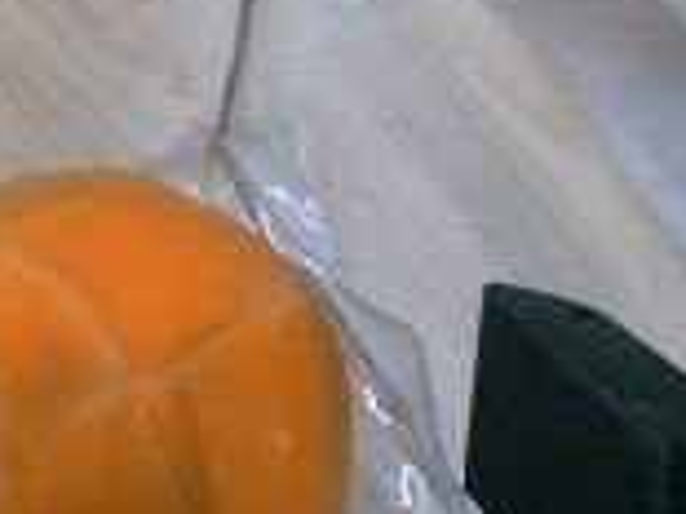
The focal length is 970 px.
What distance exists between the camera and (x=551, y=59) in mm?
171

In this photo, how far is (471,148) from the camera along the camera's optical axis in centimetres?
33.4

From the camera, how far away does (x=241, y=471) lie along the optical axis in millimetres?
153

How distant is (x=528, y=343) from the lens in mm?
97

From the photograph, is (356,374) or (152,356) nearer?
(152,356)

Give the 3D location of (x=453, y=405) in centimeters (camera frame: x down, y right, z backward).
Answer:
(4.5, 3.2, -30.1)

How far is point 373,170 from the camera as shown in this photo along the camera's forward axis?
1.062 feet

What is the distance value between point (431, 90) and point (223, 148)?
0.074 metres

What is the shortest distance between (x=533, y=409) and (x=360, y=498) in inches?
7.71

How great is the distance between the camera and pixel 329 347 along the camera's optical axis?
179 mm

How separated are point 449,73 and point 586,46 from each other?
0.589ft

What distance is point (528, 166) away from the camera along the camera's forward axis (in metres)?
0.336

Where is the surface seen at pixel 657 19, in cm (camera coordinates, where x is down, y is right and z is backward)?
(-3.5, 4.5, -15.7)

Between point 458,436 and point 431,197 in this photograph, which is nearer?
point 458,436

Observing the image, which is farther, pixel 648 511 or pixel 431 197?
pixel 431 197

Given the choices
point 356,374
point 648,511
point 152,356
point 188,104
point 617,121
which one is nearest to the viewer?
point 648,511

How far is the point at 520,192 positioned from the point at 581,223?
0.022 m

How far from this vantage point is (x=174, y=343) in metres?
0.150

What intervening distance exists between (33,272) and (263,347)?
40 millimetres

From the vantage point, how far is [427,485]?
0.290m

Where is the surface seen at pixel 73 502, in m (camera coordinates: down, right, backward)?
(0.037, -0.041, -0.140)

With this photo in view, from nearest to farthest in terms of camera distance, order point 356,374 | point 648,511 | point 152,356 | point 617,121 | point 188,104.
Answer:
1. point 648,511
2. point 152,356
3. point 617,121
4. point 356,374
5. point 188,104

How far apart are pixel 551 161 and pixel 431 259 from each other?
0.182 feet
